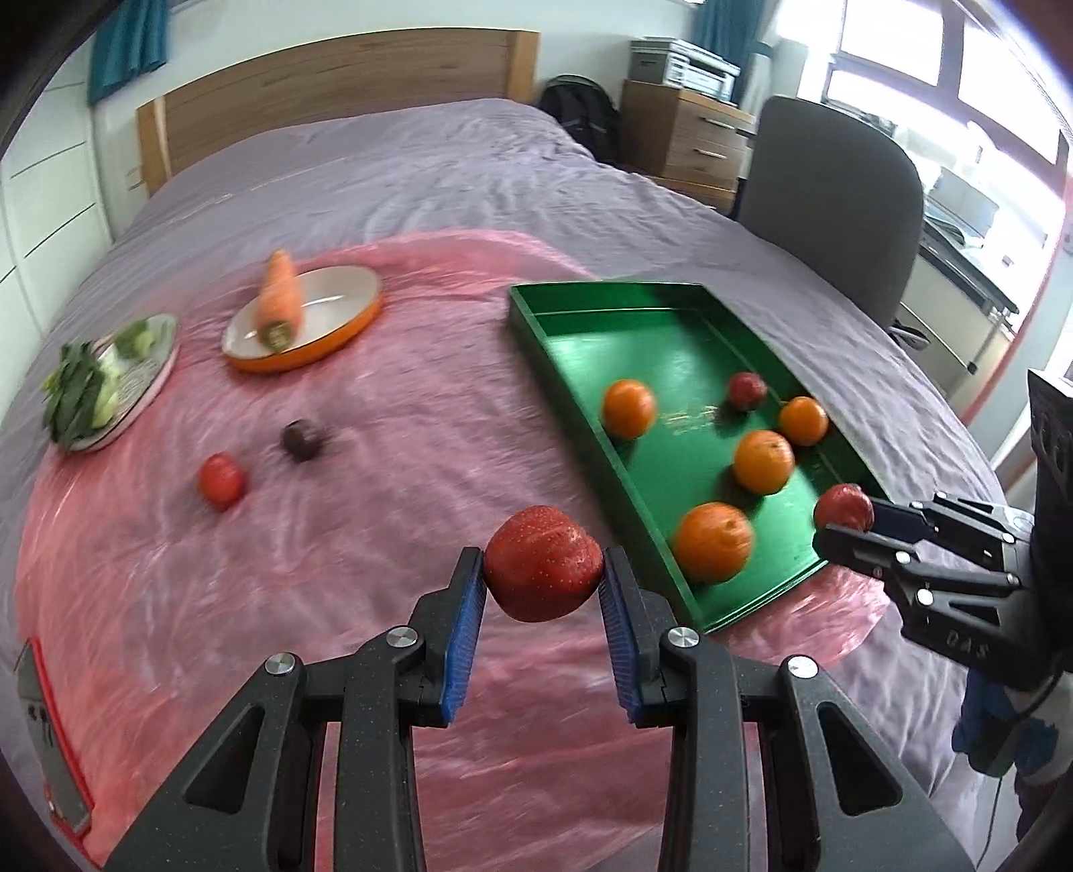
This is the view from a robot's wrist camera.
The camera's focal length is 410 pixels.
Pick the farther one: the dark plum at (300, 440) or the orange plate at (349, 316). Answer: The orange plate
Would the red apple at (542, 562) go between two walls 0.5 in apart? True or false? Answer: False
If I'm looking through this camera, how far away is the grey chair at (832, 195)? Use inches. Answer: About 18.8 in
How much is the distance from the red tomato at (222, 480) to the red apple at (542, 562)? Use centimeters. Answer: About 22.3 cm
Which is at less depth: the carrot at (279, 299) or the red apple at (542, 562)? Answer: The red apple
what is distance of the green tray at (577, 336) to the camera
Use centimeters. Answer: About 34.2 cm
